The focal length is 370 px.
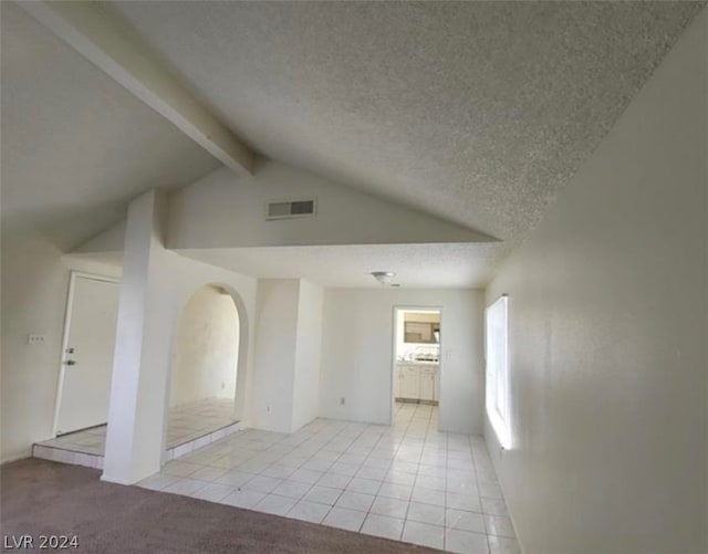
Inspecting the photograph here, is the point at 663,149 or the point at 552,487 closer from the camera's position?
the point at 663,149

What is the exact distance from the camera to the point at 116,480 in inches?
134

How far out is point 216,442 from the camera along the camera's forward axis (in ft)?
15.5

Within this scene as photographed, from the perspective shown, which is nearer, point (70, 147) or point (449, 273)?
point (70, 147)

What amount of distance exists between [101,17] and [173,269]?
2.53 meters

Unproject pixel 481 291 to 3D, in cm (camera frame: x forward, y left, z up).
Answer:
(577, -199, -22)

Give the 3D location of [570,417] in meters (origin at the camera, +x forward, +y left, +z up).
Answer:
(1.62, -0.94, -0.61)

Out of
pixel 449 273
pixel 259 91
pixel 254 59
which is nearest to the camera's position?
pixel 254 59

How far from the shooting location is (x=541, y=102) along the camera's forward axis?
1297 mm

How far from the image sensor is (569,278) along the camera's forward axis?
1685 millimetres

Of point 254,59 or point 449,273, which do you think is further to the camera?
point 449,273

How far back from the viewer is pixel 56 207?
359cm

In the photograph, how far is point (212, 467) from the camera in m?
3.92

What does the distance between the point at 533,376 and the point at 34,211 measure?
452 centimetres

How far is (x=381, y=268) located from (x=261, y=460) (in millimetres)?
2537

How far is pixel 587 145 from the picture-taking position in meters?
1.43

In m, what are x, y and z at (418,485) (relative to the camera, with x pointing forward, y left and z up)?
(3.61, -0.63, -2.03)

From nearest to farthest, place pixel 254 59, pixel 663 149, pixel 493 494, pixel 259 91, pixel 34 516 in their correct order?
pixel 663 149 < pixel 254 59 < pixel 259 91 < pixel 34 516 < pixel 493 494

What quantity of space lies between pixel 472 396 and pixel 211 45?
5.39m

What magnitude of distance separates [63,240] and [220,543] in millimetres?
3658

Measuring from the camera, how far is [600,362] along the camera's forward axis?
1302 millimetres

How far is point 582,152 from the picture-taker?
1.48m

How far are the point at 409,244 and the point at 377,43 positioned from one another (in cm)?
183
